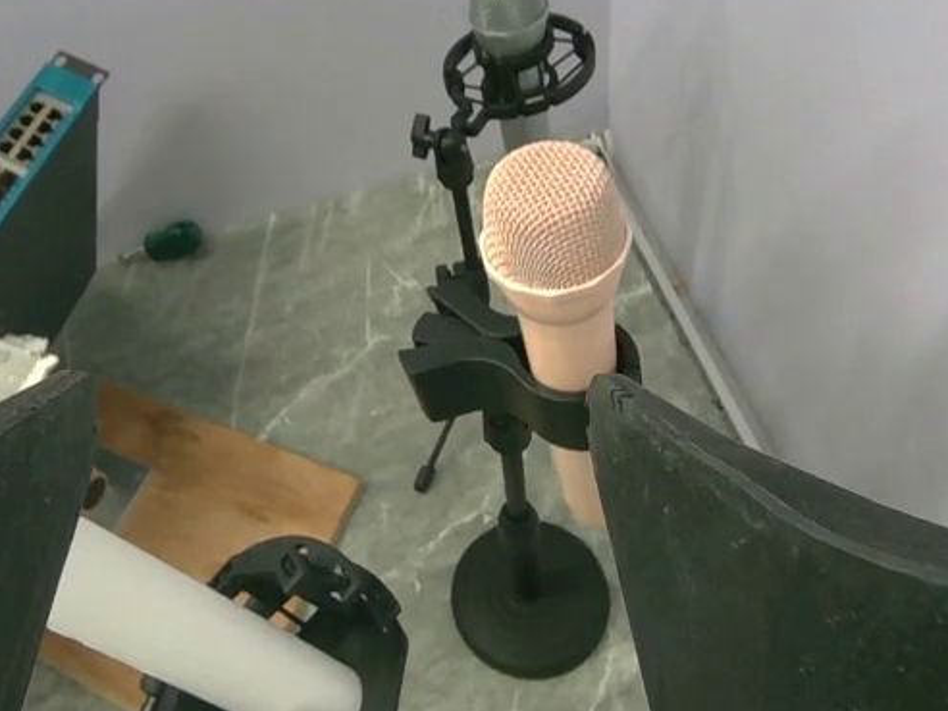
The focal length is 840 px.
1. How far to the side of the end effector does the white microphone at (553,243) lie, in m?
right by 0.06
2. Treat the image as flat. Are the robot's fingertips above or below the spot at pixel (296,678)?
above
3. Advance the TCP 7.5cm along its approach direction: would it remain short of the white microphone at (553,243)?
yes
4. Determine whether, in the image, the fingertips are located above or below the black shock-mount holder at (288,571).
above
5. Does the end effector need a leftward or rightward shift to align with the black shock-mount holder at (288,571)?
left
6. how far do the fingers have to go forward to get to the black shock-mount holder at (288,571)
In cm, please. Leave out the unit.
4
